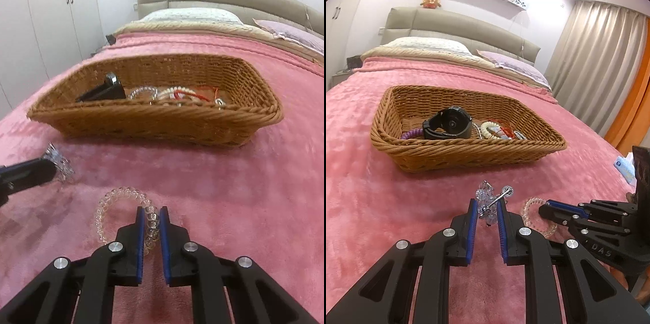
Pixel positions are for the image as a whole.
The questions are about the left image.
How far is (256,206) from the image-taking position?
0.129m

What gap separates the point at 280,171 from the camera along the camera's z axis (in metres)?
0.152

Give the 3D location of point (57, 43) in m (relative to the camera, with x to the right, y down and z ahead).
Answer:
(-0.834, -0.986, 1.013)

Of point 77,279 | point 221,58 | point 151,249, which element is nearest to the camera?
point 77,279

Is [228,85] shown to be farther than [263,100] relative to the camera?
Yes

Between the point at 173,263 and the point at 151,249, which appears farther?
the point at 151,249

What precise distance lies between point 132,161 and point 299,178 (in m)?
0.176

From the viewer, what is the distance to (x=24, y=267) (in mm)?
95

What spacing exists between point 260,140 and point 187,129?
10.0 centimetres

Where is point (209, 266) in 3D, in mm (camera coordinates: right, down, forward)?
(21, 45, 65)

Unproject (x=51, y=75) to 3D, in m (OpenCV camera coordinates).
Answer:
(-0.860, -0.704, 1.080)

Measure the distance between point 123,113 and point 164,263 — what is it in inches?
4.43

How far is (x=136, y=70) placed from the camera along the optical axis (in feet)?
0.895

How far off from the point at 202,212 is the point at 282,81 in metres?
0.450

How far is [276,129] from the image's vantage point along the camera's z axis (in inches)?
7.91

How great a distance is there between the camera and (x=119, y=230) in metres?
0.092

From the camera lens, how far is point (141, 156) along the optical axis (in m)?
0.177

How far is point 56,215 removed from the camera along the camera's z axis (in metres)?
0.132

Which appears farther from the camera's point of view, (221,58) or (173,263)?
(221,58)

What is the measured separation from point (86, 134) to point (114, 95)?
0.188 ft

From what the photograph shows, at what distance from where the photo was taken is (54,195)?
14.8cm

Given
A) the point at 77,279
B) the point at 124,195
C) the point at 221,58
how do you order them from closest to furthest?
the point at 77,279
the point at 124,195
the point at 221,58

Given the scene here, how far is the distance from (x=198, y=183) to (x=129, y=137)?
0.311 ft
